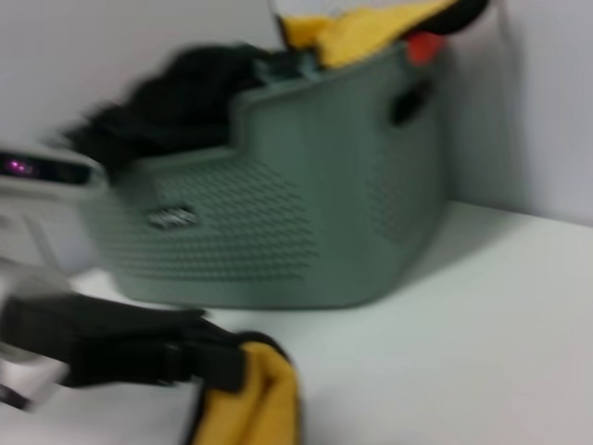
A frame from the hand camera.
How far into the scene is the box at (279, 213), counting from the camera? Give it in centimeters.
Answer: 45.8 cm.
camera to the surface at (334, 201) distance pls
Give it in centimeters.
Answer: 44.0 cm.
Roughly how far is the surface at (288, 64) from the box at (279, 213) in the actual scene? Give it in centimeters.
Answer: 18.0 cm.
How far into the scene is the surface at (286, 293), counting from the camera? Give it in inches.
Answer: 20.0 in.
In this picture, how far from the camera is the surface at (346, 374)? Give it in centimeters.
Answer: 42.8 cm.
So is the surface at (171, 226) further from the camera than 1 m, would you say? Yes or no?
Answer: No.
